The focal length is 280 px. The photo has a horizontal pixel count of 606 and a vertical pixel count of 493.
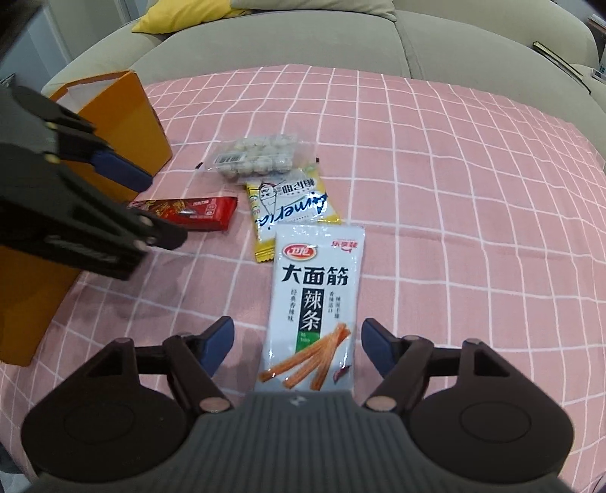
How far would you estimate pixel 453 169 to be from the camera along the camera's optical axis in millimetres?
239

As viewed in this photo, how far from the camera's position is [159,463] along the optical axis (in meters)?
0.036

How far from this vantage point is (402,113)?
288 millimetres

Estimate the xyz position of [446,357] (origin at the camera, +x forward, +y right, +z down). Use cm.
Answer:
(7.9, 4.7, 3.3)

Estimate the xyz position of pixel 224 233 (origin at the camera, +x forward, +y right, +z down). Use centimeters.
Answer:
(22.3, -6.0, -1.8)

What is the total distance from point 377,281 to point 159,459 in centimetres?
17.5

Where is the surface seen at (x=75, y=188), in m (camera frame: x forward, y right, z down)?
(0.095, -0.101, -0.030)

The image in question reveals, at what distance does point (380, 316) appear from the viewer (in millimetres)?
180

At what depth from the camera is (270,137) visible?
0.260 metres

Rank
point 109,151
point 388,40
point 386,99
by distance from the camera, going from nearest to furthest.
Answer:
point 109,151 < point 386,99 < point 388,40

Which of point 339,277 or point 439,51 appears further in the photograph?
point 439,51

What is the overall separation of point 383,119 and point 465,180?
0.376 feet

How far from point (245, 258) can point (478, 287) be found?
0.178 metres

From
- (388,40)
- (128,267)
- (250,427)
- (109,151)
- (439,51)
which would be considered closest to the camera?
(250,427)

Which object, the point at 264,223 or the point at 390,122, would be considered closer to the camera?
the point at 264,223

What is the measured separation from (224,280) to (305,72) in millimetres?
342

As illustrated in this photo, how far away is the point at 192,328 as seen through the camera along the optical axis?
0.185m

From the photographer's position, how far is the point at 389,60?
0.402m

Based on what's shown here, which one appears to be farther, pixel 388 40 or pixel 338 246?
pixel 388 40

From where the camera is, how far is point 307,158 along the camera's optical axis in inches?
9.80

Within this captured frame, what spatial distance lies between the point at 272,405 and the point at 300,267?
5.23 inches

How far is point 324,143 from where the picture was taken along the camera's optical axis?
0.870 ft

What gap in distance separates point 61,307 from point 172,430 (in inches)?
10.17
